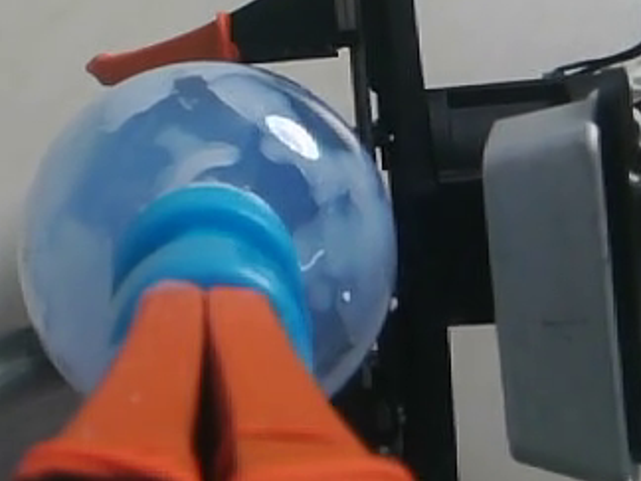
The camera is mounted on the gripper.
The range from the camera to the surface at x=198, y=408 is 9.9 cm.
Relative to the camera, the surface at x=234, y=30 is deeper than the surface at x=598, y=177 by 5.4 cm.
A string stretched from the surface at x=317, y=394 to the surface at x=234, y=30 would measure 17.0 cm.
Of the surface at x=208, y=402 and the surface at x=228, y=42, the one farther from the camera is the surface at x=228, y=42.
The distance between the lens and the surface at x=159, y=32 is 41.2 cm.
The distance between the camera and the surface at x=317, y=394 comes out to 9.5 cm.
